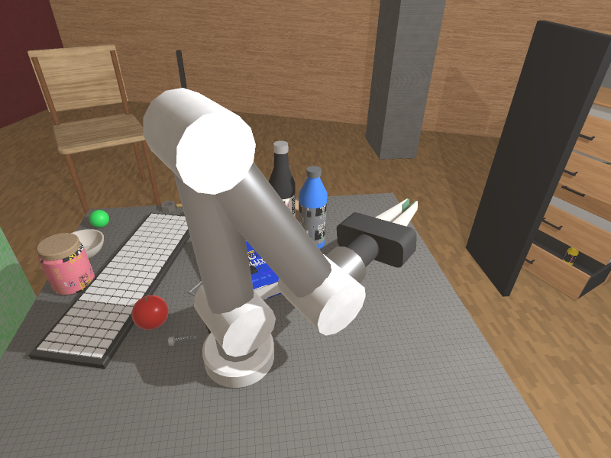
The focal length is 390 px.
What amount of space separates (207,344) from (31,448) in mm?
260

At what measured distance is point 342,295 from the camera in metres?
0.523

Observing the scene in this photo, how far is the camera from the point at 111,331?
26.65 inches

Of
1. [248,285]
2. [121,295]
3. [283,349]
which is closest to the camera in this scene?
[248,285]

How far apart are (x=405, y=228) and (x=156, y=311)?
0.442 m

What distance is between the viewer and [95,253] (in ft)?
2.782

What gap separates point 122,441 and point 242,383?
17.6cm

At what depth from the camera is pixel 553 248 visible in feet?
6.888

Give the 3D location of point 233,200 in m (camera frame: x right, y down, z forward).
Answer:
(-0.080, -0.032, 0.435)

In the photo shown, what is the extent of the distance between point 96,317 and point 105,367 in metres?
0.108

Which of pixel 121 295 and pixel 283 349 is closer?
pixel 283 349

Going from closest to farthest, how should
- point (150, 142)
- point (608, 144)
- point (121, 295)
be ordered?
point (150, 142) → point (121, 295) → point (608, 144)

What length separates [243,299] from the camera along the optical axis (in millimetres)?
544

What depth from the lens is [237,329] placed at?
0.543 meters

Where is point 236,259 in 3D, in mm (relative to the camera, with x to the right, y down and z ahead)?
(-88, 38, 500)

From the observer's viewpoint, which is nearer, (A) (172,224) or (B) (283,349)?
(B) (283,349)

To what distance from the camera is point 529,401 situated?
54.99 inches

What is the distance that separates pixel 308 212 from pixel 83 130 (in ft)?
6.189

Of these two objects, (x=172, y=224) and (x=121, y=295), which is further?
(x=172, y=224)

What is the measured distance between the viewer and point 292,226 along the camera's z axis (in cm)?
48.6

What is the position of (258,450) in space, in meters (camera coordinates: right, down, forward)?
(-0.064, 0.301, 0.536)

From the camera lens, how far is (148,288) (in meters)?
0.770

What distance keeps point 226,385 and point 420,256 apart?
0.507 meters
